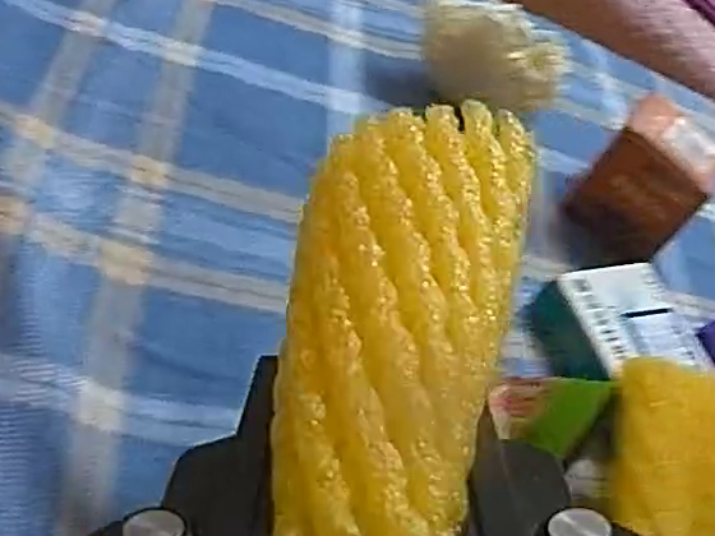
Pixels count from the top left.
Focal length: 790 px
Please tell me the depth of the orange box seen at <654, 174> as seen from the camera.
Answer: 0.290 m
